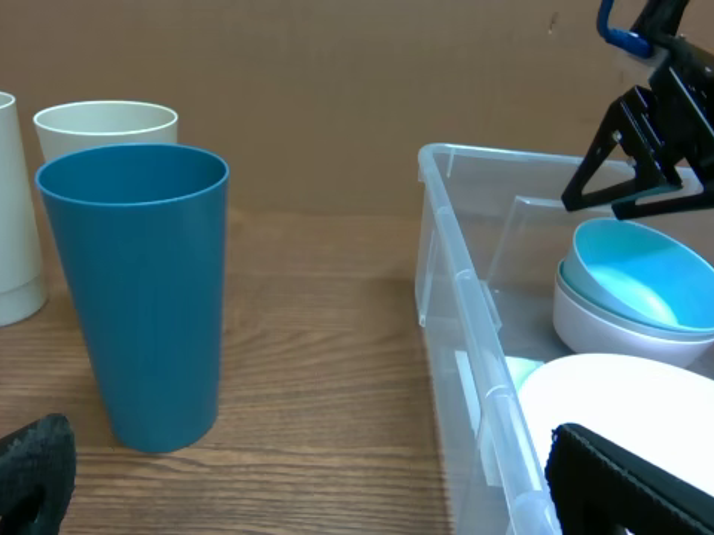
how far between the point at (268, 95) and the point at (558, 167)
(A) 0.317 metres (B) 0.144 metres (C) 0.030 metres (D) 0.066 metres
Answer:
A
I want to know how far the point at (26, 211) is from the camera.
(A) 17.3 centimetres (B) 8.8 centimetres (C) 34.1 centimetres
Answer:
C
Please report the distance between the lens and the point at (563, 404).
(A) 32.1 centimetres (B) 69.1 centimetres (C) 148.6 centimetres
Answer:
A
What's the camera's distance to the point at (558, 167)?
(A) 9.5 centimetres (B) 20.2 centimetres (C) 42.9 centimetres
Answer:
C
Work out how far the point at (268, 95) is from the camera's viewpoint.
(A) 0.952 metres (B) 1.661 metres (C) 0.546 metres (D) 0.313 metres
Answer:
C
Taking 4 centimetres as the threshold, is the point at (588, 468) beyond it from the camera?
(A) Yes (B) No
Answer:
A
